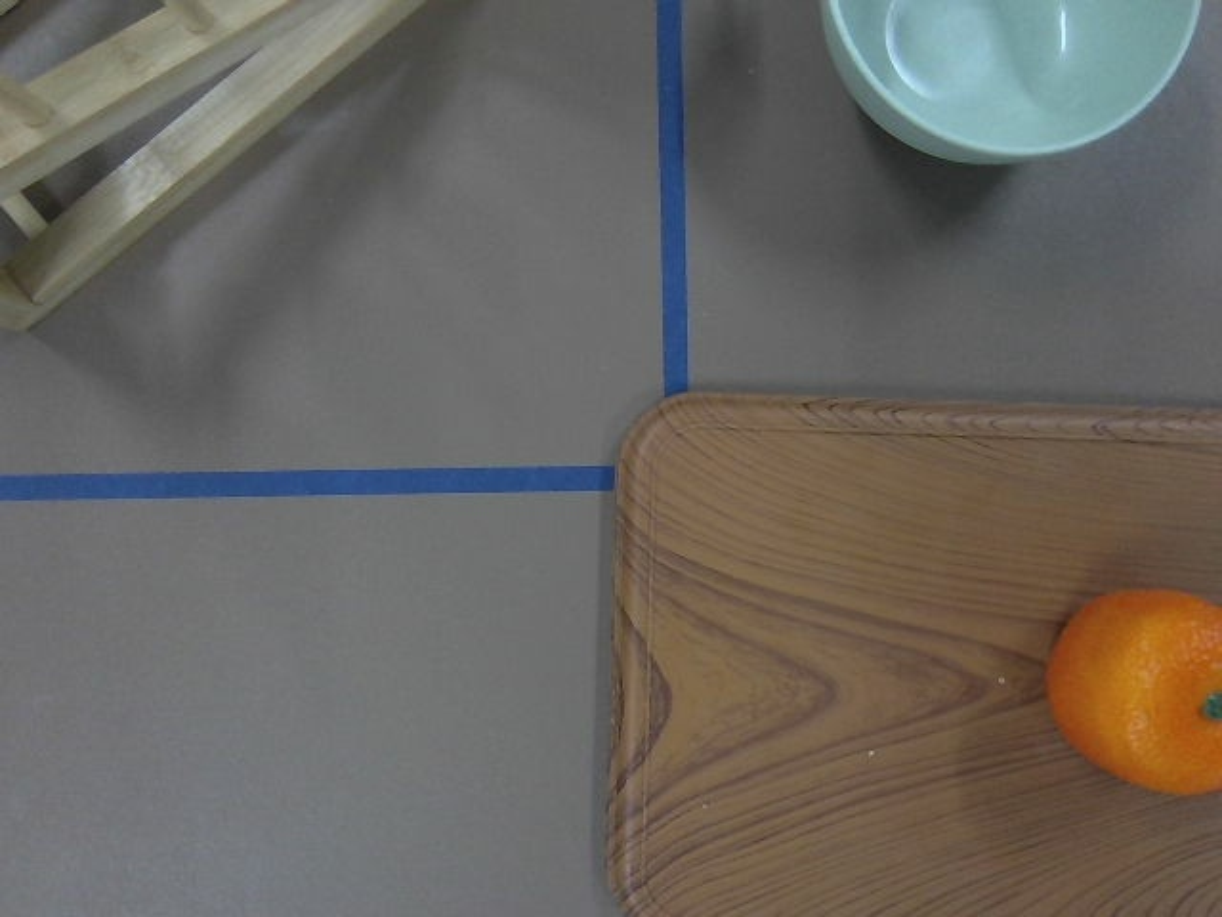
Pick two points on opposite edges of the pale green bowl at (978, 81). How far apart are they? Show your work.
Real size ~ 11.0 cm
Edges: (844, 82), (1167, 82)
Size in the image = 1167 - 844 = 323 px
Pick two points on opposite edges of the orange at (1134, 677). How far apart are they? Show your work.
Real size ~ 6.6 cm
Edges: (1134, 591), (1134, 782)
Size in the image = 782 - 591 = 191 px
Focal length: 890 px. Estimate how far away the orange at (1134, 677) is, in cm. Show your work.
Depth = focal length * real size / size in the image = 890 * 6.6 / 191 = 30.8 cm
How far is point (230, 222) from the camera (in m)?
0.347
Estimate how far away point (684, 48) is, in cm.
35.5
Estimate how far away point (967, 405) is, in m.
0.350
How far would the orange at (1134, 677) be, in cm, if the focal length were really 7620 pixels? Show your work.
Depth = focal length * real size / size in the image = 7620 * 6.6 / 191 = 263.3 cm
